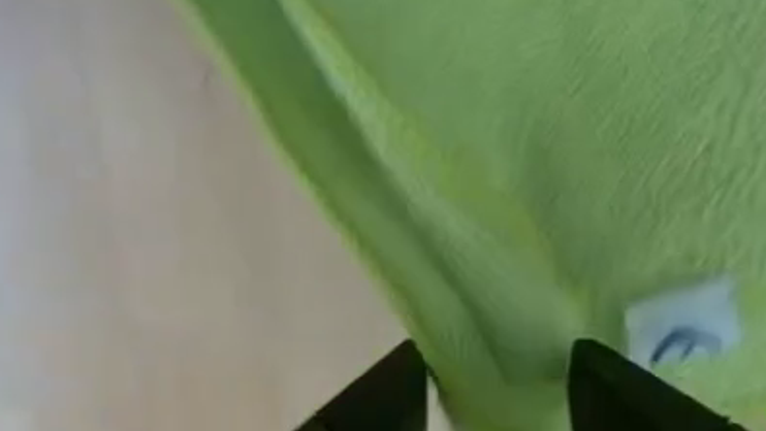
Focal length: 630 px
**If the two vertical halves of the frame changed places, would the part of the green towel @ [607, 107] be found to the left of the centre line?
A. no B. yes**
B

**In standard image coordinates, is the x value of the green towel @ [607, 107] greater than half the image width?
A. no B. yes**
B

